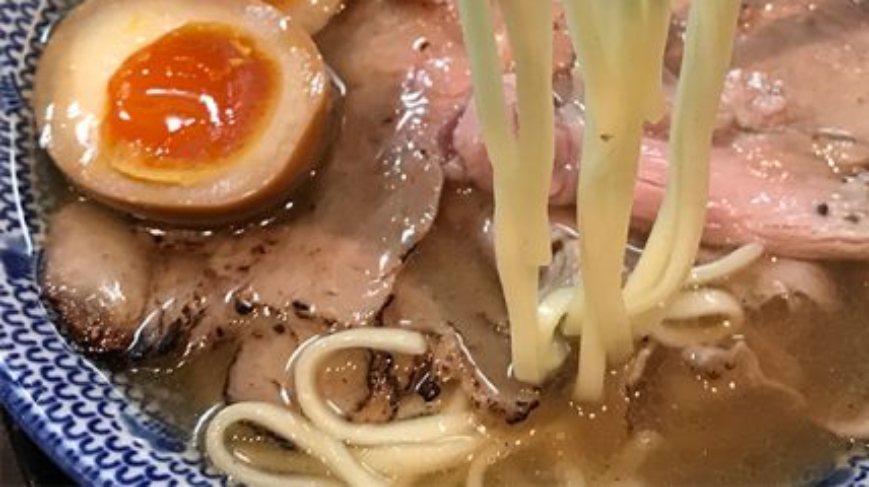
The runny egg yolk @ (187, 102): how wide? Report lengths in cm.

about 3 centimeters

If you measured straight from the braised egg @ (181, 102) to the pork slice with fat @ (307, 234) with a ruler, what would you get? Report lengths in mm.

about 31 millimeters

